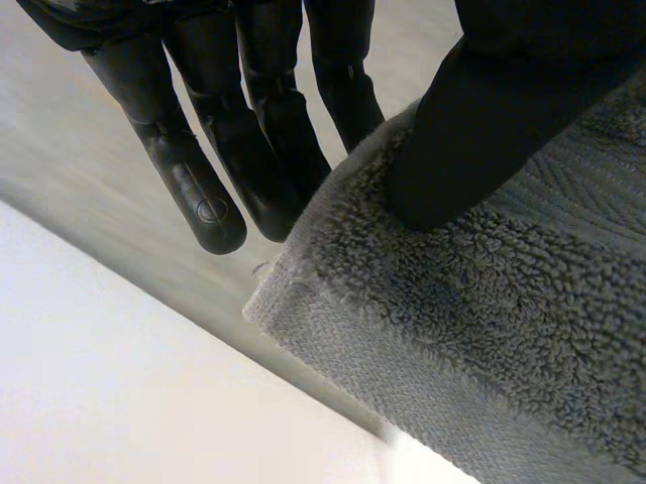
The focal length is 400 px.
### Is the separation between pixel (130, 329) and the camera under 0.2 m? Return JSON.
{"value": false}

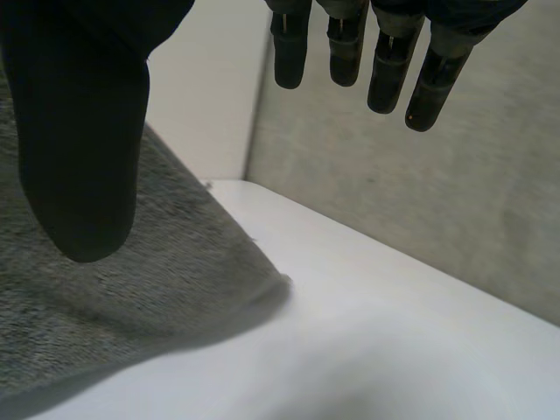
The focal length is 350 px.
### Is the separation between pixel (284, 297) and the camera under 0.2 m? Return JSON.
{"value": false}

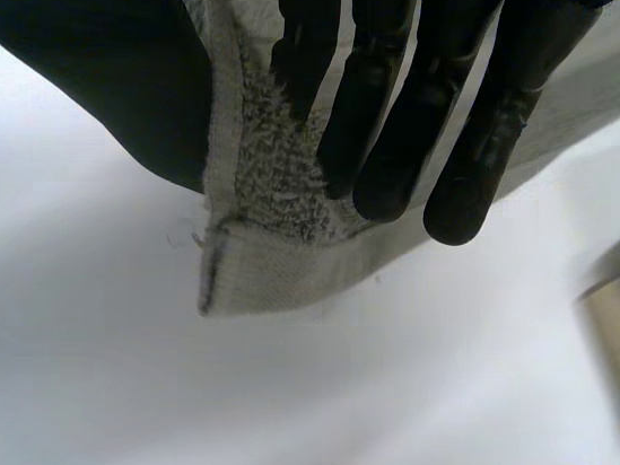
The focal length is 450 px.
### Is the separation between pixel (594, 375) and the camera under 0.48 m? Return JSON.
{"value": true}

